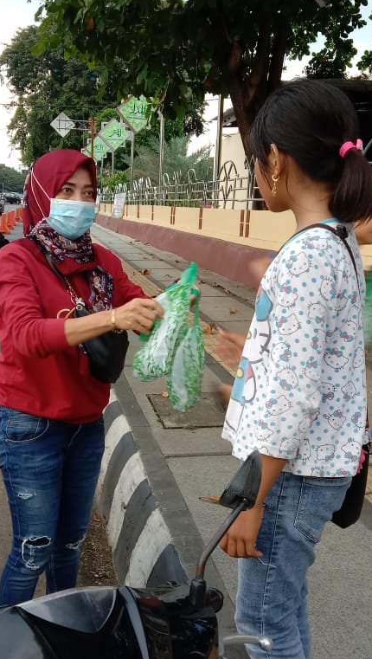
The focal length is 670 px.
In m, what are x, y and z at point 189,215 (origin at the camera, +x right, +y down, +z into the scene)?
(0.08, -2.50, 14.63)

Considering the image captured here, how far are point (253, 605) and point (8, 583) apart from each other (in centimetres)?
98

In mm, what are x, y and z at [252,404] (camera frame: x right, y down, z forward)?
(148, 168, 1497)

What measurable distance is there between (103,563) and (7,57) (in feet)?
169

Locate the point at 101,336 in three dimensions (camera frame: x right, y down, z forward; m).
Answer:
(-0.25, 0.02, 1.96)

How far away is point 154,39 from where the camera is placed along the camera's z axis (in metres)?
7.45

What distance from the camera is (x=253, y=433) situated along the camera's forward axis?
147 cm

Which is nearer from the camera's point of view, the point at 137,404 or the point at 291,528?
the point at 291,528

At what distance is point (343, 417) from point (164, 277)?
9.17m

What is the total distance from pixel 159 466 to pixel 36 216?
183 centimetres

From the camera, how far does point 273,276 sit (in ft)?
4.77

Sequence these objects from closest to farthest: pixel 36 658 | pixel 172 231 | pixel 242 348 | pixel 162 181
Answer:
pixel 36 658, pixel 242 348, pixel 172 231, pixel 162 181

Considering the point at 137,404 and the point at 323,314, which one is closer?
the point at 323,314

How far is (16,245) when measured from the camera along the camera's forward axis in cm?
208

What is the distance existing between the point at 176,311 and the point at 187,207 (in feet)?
45.6

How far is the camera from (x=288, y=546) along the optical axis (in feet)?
5.12

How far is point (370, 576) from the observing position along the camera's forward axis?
2671 millimetres

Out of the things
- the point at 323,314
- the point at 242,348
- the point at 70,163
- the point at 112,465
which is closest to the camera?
the point at 323,314

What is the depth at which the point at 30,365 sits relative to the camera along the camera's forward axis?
2112 mm

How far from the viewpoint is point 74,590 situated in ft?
3.85

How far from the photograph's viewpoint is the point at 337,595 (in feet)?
8.33

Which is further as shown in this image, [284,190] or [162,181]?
[162,181]

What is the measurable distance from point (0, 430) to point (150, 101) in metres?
7.77
